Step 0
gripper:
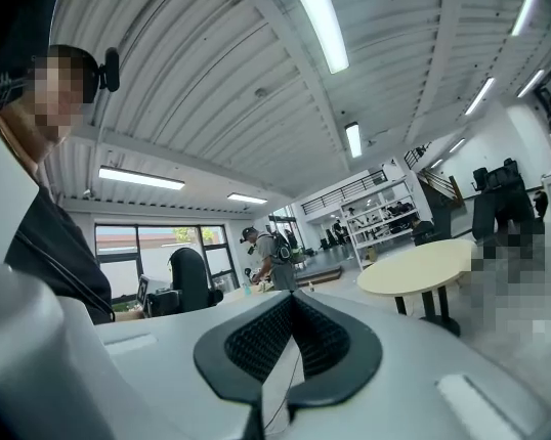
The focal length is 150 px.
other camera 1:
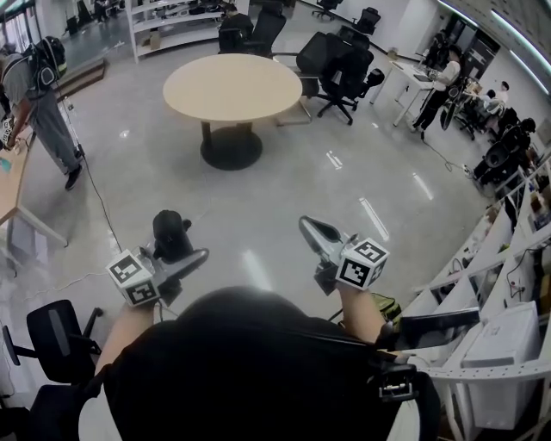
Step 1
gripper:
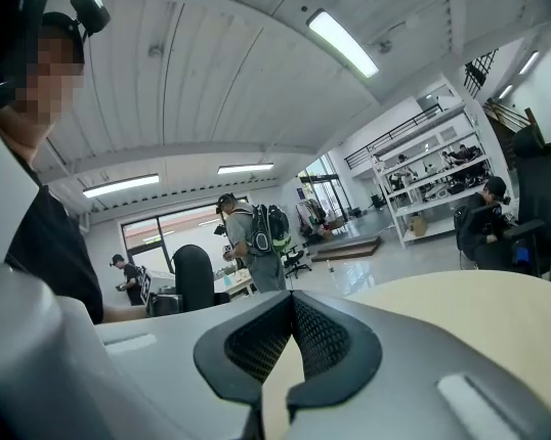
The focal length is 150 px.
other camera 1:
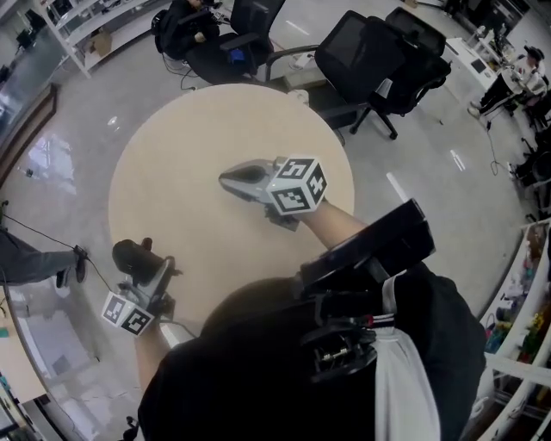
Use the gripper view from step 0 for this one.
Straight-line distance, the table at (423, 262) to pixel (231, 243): 4.95 m.
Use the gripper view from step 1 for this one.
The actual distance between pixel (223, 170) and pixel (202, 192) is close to 1.75 m.
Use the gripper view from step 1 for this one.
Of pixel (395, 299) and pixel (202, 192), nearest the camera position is pixel (395, 299).
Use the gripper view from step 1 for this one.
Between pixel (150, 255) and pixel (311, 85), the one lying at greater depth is pixel (150, 255).
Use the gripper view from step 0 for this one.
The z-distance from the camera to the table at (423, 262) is 0.92 m.
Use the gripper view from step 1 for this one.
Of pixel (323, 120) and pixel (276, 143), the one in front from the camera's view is pixel (323, 120).
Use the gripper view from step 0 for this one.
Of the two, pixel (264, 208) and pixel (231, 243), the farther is pixel (264, 208).
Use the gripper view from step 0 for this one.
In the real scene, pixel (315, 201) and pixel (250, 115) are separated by 6.25 m, point to point.
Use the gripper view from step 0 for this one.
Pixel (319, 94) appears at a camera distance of 1.48 m.
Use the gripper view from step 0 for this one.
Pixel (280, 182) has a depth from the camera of 4.18 m.
